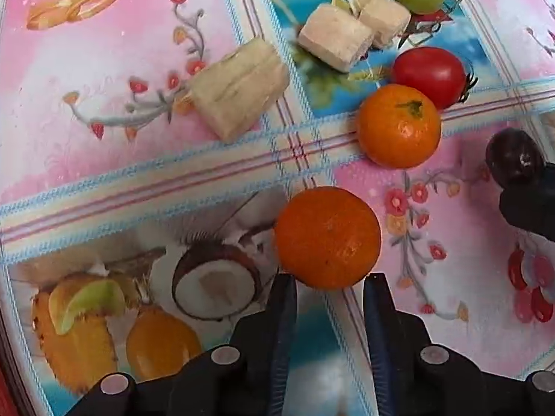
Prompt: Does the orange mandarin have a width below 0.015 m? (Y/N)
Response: N.

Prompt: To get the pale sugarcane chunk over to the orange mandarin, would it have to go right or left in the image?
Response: Right.

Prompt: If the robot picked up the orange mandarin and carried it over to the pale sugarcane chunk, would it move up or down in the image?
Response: Up.

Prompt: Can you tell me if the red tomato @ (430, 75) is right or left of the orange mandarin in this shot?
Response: Right.

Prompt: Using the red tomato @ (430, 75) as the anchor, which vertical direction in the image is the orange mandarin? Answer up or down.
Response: Down.

